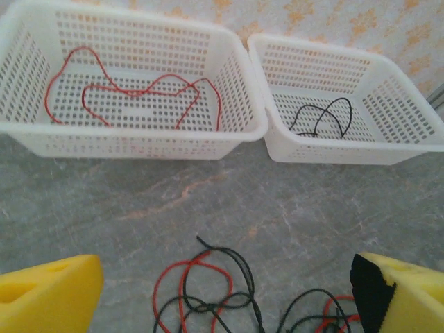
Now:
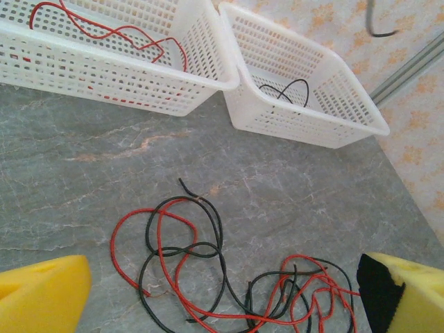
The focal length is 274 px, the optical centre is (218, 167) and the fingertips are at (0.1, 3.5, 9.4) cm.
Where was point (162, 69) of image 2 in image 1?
[190, 134]
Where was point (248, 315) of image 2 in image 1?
out of view
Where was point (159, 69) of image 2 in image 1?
[187, 135]
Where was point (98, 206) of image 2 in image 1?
[146, 260]
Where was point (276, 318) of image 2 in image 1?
out of view
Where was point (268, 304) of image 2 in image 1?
out of view
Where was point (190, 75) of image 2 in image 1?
[217, 132]
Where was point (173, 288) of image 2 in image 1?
out of view
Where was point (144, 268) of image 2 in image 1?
[184, 321]
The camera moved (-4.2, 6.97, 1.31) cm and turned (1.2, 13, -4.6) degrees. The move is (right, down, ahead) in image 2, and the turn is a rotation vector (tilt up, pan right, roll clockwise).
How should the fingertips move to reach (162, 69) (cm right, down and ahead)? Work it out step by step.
In image 1: (190, 134)
Lens distortion: small
With the camera's turn undone = (190, 134) rotated by (-1.2, -13, 4.6) degrees = (127, 134)
Shift in y = 134 - 69 = 65 px
Pixels from centre = 134 - 167 = -33 px
Depth = (focal length * move down - pixels from centre * move ahead) / shift = (274 * 6.97 - (-33) * 1.31) / 65 = (1909.78 - (-43.23)) / 65 = 1953.01 / 65 = 30.0 cm
Right of the camera = (x - centre x) * depth / focal length = (162 - 218) * 30.0 / 274 = -6.1 cm
Down from the camera = (y - centre y) * depth / focal length = (69 - 167) * 30.0 / 274 = -10.7 cm
From the fingertips = (right, down, depth) - fingertips = (-6.1, -10.7, 30.0) - (0.1, 3.5, 9.4) = (-6.2, -14.2, 20.6) cm
Would closing now pinch that exact spot? no
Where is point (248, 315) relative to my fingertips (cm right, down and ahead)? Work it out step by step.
In image 1: out of view, so can't triangulate
Estimated depth ≈ 28.7 cm
Right of the camera ≈ 3.2 cm
Down from the camera ≈ 15.7 cm
From the fingertips = (right, down, depth) - fingertips = (3.2, 15.7, 28.7) - (0.1, 3.5, 9.4) = (3.1, 12.2, 19.3) cm
Would closing now pinch that exact spot? no
